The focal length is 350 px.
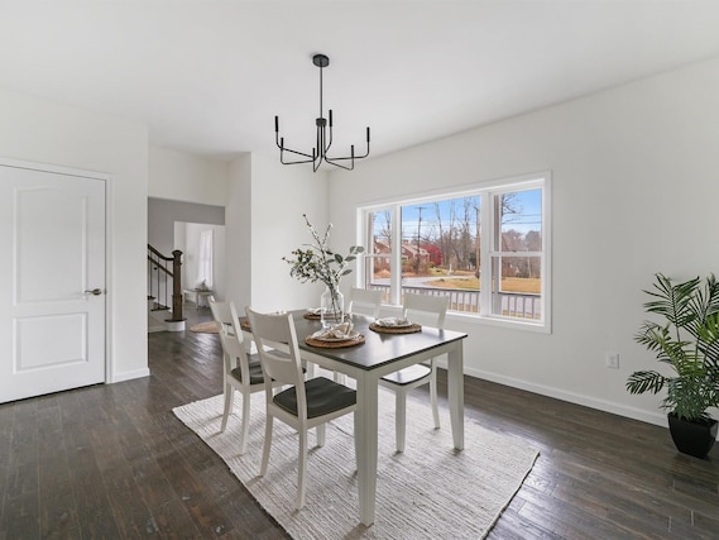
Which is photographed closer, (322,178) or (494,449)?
(494,449)

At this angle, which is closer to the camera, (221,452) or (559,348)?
(221,452)

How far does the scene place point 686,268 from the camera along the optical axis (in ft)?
8.12

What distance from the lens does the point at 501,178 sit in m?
3.47

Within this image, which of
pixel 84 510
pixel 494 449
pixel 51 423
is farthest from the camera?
pixel 51 423

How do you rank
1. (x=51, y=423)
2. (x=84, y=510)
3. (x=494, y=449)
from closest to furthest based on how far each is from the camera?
(x=84, y=510), (x=494, y=449), (x=51, y=423)

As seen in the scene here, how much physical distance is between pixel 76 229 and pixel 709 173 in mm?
5253

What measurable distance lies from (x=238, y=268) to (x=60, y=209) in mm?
1976

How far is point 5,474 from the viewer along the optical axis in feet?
6.93

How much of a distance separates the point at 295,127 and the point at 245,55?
1256mm

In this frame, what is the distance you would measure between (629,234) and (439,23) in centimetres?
216

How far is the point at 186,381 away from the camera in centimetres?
369

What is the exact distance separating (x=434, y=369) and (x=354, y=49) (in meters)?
2.27

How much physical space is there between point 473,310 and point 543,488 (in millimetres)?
2146

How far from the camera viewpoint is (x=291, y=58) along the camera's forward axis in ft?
8.13

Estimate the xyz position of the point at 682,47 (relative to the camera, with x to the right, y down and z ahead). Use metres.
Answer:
(2.16, -1.48, 2.25)

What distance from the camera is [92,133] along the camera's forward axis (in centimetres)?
349

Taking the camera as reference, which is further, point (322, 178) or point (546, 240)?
point (322, 178)

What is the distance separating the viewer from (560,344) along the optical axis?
3106mm

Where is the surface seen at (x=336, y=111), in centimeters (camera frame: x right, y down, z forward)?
(-21, -149, 330)

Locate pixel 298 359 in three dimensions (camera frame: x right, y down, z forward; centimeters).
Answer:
(-31, 46, 181)

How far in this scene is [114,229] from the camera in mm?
3612

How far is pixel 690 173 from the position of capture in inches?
96.5
